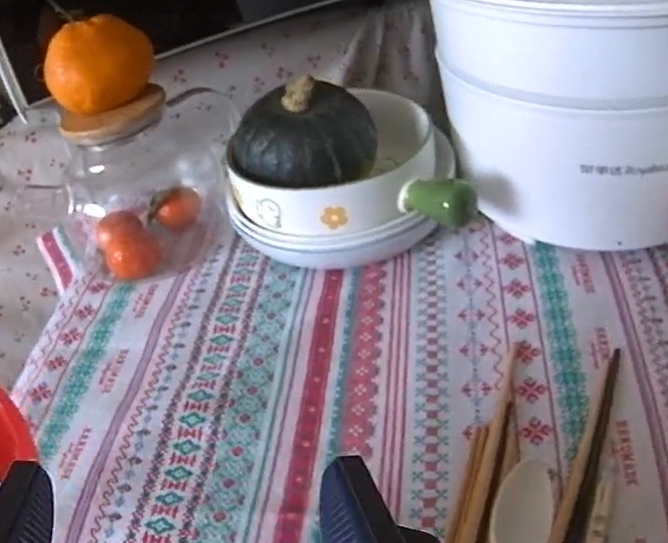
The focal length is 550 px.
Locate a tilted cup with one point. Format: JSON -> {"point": null}
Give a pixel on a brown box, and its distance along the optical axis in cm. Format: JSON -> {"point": null, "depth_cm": null}
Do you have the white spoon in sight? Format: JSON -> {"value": true}
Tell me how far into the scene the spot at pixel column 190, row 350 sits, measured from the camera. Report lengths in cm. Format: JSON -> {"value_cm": 42.6}
